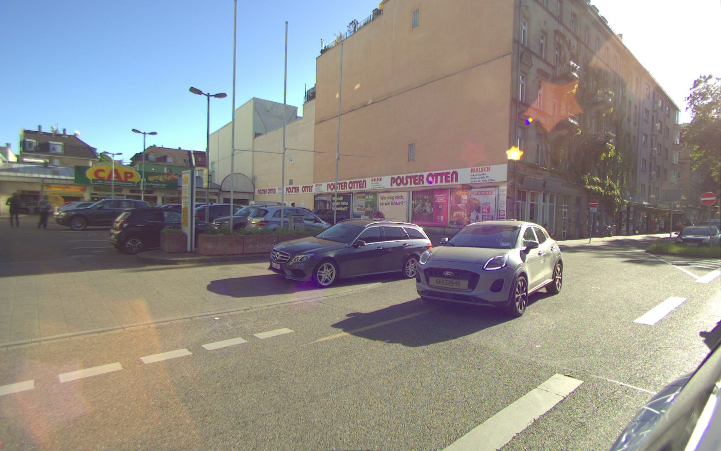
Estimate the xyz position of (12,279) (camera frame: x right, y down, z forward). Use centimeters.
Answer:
(-703, 115, 764)

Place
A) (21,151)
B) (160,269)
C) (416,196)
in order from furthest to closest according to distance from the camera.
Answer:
(21,151), (416,196), (160,269)

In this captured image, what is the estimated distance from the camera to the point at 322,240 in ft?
29.3

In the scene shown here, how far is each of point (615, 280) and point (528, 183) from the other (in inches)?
619

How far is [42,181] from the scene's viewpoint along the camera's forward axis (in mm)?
41134

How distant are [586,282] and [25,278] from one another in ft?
41.2

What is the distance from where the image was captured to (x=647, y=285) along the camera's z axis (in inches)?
339

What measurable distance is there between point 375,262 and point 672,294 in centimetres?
624

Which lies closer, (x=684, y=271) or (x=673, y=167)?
(x=684, y=271)

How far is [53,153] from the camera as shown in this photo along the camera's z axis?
79.5 metres

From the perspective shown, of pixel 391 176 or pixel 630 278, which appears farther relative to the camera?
pixel 391 176

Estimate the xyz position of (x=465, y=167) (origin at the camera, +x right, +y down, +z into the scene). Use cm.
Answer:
(731, -344, 2492)

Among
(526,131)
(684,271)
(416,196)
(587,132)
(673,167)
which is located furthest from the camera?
(673,167)

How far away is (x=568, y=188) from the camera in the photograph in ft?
92.7

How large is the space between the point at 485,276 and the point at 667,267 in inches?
396

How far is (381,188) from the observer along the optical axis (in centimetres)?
3229

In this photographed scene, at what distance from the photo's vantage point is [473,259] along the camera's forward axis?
5976 millimetres

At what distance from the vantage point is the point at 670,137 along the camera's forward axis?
2013 inches

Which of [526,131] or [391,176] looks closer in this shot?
[526,131]

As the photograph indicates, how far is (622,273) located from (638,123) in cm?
3985

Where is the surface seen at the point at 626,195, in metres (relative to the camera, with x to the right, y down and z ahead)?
(27.56, -2.46, 37.87)

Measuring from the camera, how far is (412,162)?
95.4 feet

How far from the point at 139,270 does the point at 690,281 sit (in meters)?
13.5
